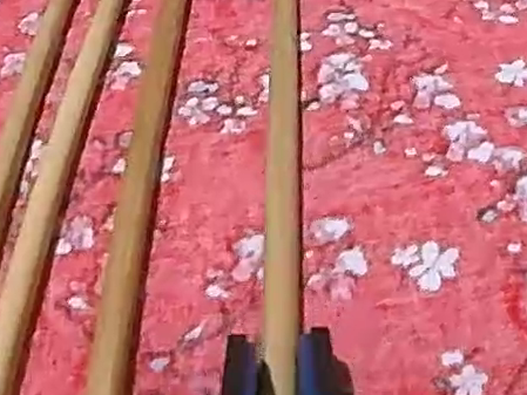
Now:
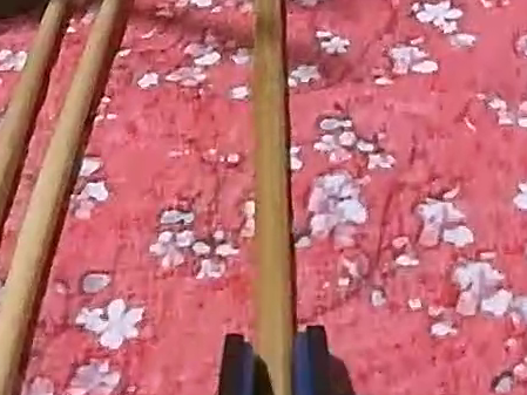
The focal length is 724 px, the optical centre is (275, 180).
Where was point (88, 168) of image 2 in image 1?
[122, 51]
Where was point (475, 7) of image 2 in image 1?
out of view
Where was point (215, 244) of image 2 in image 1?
[236, 106]
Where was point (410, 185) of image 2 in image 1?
[405, 63]
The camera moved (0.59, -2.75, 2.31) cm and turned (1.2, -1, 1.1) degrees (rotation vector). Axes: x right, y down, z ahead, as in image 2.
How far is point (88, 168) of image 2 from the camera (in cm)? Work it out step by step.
Match in image 1: (122, 51)
Lens distortion: small
Corrected for the turn = (122, 51) rotated by (-1.2, 1, -1.1) degrees = (133, 70)
Shift in y = 70 - 168 = -98 px
Pixels from centre = 70 - 180 = -110 px
Depth = (focal length * move down - pixels from centre * move ahead) / shift = (724 * (-2.75) - (-110) * 2.31) / (-98) = (-1991 - (-254.1)) / (-98) = -1736.9 / (-98) = 17.7 cm
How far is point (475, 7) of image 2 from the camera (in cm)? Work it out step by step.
Match in image 1: out of view, so can't triangulate
Depth by eye ≈ 19.1 cm
